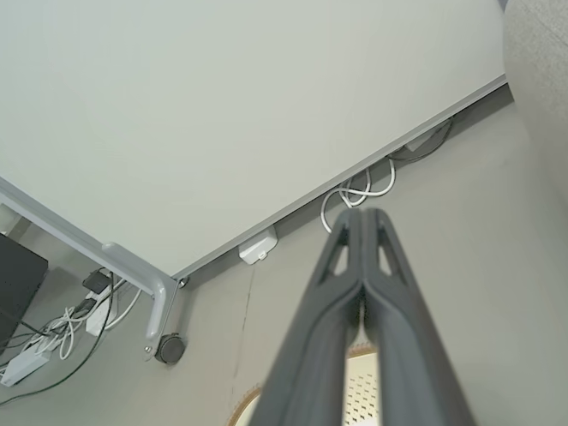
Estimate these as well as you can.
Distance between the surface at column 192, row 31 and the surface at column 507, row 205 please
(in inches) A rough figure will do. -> Approx. 23 in
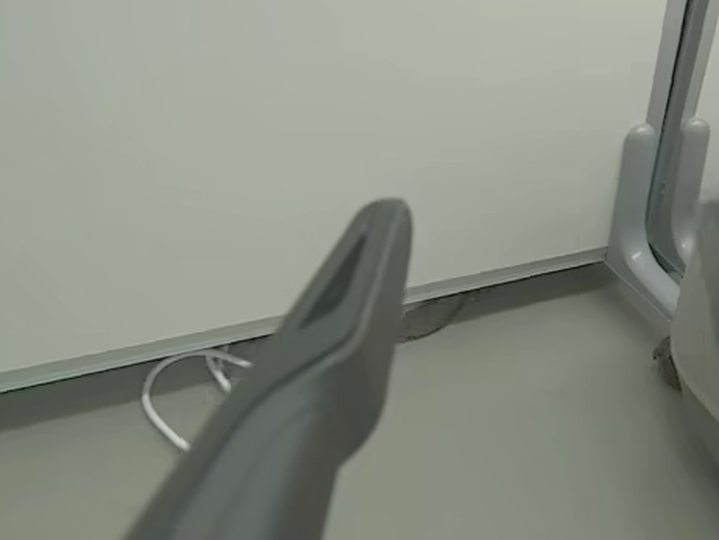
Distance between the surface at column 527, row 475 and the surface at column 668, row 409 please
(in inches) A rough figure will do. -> Approx. 7 in
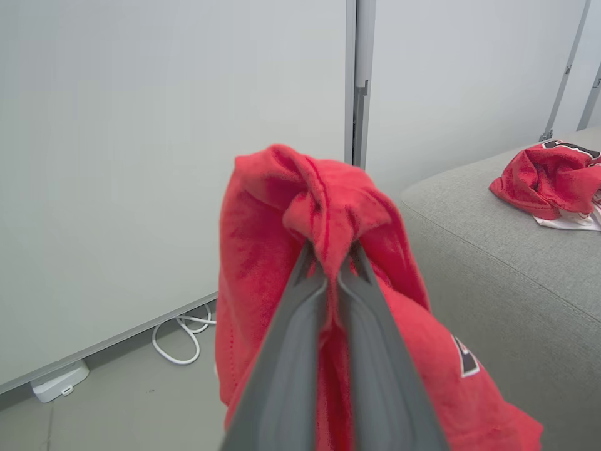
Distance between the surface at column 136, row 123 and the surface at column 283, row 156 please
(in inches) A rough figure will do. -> Approx. 20 in
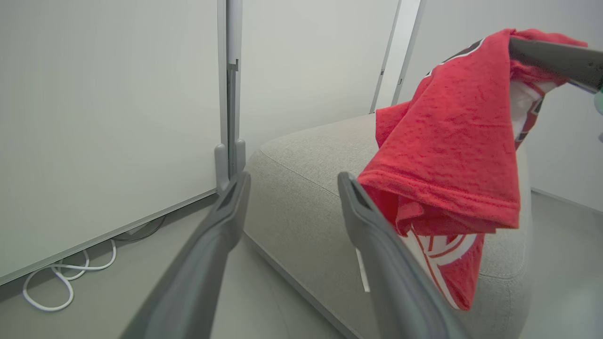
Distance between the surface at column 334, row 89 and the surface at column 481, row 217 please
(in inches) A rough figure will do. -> Approx. 41 in
